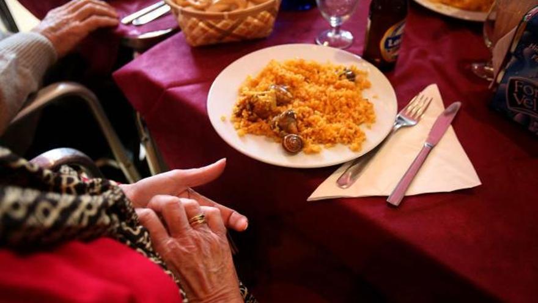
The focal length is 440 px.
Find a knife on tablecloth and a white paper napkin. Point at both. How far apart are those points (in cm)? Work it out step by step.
Knife on tablecloth: pixel (425, 152), depth ≈ 59.5 cm
White paper napkin: pixel (401, 157), depth ≈ 59.6 cm
Gap in the image plane ≈ 3.2 cm
Depth gap = 59.6 − 59.5 = 0.1 cm
Straight-line distance = √(gap in the image plane² + depth gap²) = √(3.2² + 0.1²) = 3.2 cm
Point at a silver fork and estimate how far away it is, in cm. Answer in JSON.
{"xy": [400, 122], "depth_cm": 63.8}
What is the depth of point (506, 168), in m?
0.58
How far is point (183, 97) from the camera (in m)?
0.70
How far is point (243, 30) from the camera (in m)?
0.75
